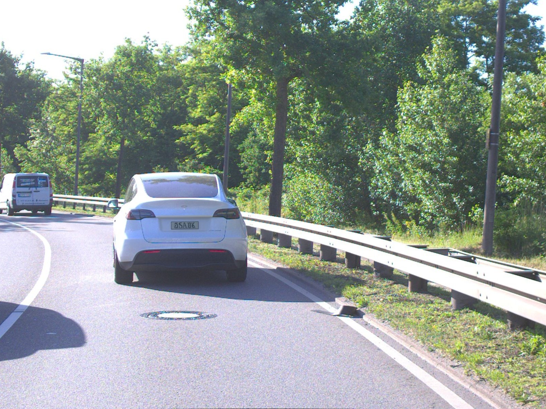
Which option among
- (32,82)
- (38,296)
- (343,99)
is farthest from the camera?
(32,82)

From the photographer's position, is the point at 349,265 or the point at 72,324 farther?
the point at 349,265

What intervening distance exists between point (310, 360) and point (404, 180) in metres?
25.6

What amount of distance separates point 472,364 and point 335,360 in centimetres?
131

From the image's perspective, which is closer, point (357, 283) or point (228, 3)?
point (357, 283)

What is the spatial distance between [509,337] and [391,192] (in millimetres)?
25591

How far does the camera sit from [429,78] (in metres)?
37.8

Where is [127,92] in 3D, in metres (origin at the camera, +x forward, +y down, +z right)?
(49.69, -4.73, -6.19)

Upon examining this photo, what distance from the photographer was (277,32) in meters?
25.1

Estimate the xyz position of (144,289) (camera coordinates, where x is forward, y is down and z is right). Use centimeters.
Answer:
(1627, 117, -178)

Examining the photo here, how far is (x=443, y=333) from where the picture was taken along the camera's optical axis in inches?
412

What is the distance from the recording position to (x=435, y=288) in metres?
13.9

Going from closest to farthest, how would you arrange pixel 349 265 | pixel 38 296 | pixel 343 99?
pixel 38 296
pixel 349 265
pixel 343 99

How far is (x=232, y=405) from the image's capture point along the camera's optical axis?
7.89m

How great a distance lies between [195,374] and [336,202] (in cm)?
2936

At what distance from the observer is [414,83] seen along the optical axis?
38580 millimetres

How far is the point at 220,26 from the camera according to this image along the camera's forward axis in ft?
89.7

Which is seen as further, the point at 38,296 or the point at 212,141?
the point at 212,141

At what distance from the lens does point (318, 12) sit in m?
28.9

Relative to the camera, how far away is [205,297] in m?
15.2

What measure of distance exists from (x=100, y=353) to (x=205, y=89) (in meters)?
68.7

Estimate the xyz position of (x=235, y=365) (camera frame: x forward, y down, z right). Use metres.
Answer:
(9.61, 1.31, -0.31)

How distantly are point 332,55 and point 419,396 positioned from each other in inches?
724
